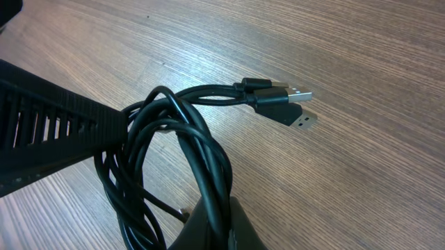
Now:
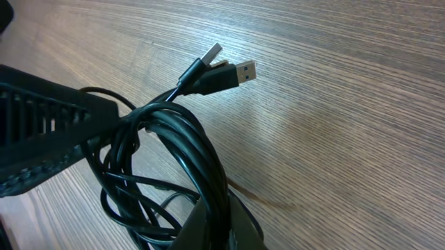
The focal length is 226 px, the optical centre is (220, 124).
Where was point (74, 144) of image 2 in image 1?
moved
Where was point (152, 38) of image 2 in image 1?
[163, 59]
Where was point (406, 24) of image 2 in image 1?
[377, 93]
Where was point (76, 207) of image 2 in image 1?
[55, 213]
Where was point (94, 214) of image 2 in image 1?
[77, 222]
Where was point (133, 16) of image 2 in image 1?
[145, 35]
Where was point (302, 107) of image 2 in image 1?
[297, 143]
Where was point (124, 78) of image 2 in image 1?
[129, 91]
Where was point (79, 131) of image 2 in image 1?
moved
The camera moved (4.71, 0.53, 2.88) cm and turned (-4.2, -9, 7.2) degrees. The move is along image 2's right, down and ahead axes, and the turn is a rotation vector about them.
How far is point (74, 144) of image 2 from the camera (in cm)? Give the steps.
Match in image 1: it moved, so can't triangulate
Estimated depth: about 11.7 cm
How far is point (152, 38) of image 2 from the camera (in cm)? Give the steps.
Match in image 1: (163, 59)
Lens distortion: small
With the camera's turn undone = (163, 59) rotated by (4.2, 9, -7.2) degrees = (190, 48)
Parallax in x = 190 - 152 = 38 px
Pixels from centre = 190 - 220 = -30 px
Depth = (focal length * move right - pixels from centre * move ahead) / parallax = (226 * 4.71 - (-30) * 2.88) / 38 = (1064.46 - (-86.4)) / 38 = 1150.86 / 38 = 30.3 cm
